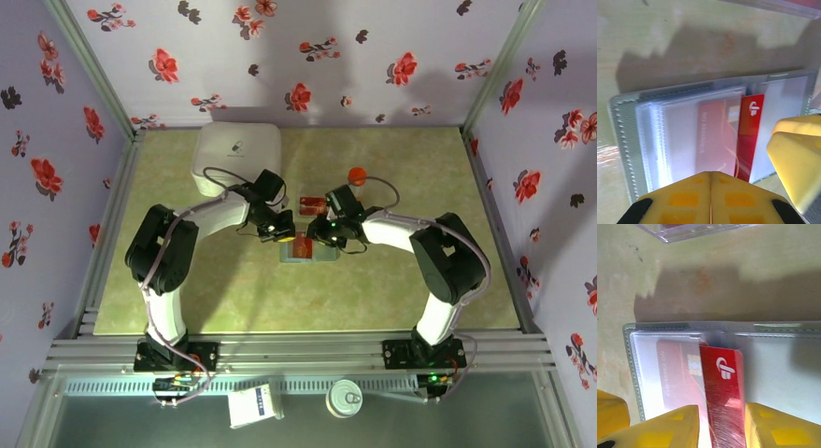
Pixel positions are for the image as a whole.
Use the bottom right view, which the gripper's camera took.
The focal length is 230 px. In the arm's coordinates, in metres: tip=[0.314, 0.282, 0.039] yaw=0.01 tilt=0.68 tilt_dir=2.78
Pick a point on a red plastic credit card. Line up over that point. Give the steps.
Red plastic credit card: pixel (723, 390)
Where the gripper would land: (738, 401)
Error right in the picture ~ -0.008 m
Error up in the picture ~ 0.004 m
Picture right, in the arm's axes = (cos(yaw), sin(yaw)) = (cos(0.01), sin(0.01)) = (1.000, 0.010)
Picture up, in the arm's axes = (-sin(yaw), cos(yaw)) = (-0.010, 1.000)
Move = error right * picture right + error up * picture up = -0.008 * (1.000, 0.010) + 0.004 * (-0.010, 1.000) = (-0.008, 0.004) m
New position = tip + move = (0.314, 0.282) + (-0.008, 0.004) = (0.306, 0.286) m
Length of the move = sqrt((-0.008)**2 + 0.004**2) = 0.009 m
Already lined up (within 0.02 m)? 0.009 < 0.02, so yes
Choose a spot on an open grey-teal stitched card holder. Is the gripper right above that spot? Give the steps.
Open grey-teal stitched card holder: pixel (809, 383)
Where the gripper would land: (738, 401)
Error right in the picture ~ 0.027 m
Error up in the picture ~ 0.013 m
Picture right, in the arm's axes = (cos(yaw), sin(yaw)) = (cos(0.01), sin(0.01)) = (1.000, 0.010)
Picture up, in the arm's axes = (-sin(yaw), cos(yaw)) = (-0.010, 1.000)
Move = error right * picture right + error up * picture up = 0.027 * (1.000, 0.010) + 0.013 * (-0.010, 1.000) = (0.027, 0.013) m
New position = tip + move = (0.314, 0.282) + (0.027, 0.013) = (0.341, 0.295) m
Length of the move = sqrt(0.027**2 + 0.013**2) = 0.030 m
Lined up (within 0.02 m)? 0.030 >= 0.02, so no
